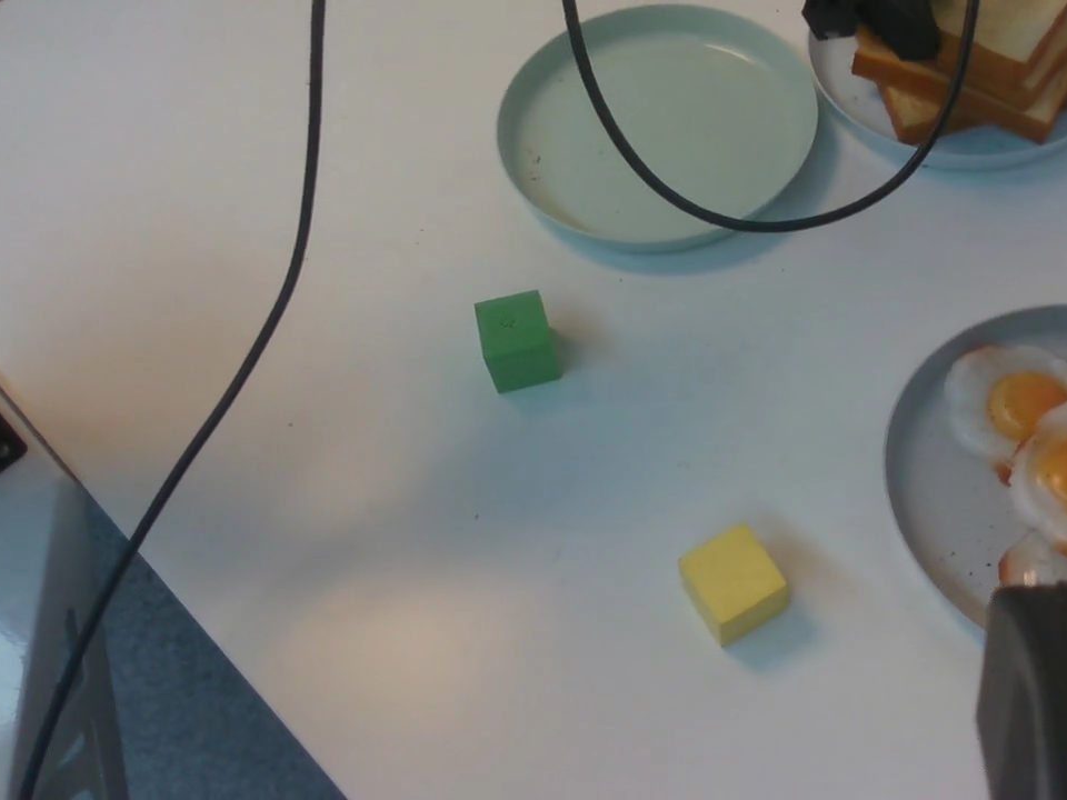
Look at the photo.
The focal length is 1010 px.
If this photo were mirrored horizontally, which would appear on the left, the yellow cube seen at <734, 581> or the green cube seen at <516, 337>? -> The yellow cube.
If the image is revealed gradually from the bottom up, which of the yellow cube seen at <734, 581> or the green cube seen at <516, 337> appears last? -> The green cube.
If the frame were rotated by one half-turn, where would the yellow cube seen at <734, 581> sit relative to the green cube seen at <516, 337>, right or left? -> Left.
